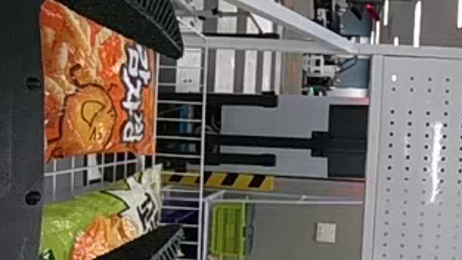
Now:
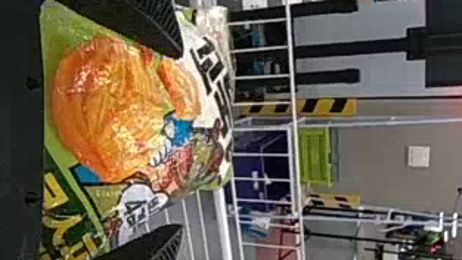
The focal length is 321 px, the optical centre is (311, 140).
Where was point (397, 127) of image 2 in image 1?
[307, 206]
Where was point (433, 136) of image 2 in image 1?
[339, 215]
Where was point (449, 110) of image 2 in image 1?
[353, 192]
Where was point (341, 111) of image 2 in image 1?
[259, 186]
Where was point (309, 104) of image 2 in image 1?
[229, 177]
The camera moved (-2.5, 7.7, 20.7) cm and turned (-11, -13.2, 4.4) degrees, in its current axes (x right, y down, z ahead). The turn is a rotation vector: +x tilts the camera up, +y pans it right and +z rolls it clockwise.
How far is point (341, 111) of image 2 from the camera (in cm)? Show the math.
Same point in image 1: (259, 186)
Lens distortion: small
With the camera's turn undone = (259, 186) rotated by (11, 13.2, -4.4) degrees = (335, 125)
Disparity in y = 125 − 111 = 14 px
Pixels from centre = 125 − 140 = -15 px
Depth = (focal length × move down − pixels from centre × move ahead) / disparity = (321 × 7.7 − (-15) × 20.7) / 14 = (2471.7 − (-310.5)) / 14 = 2782.2 / 14 = 198.7 cm
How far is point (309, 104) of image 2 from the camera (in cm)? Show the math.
Same point in image 1: (229, 177)
Lens distortion: small
With the camera's turn undone = (229, 177) rotated by (11, 13.2, -4.4) degrees = (306, 118)
Disparity in y = 118 − 104 = 14 px
Pixels from centre = 118 − 140 = -22 px
Depth = (focal length × move down − pixels from centre × move ahead) / disparity = (321 × 7.7 − (-22) × 20.7) / 14 = (2471.7 − (-455.4)) / 14 = 2927.1 / 14 = 209.1 cm
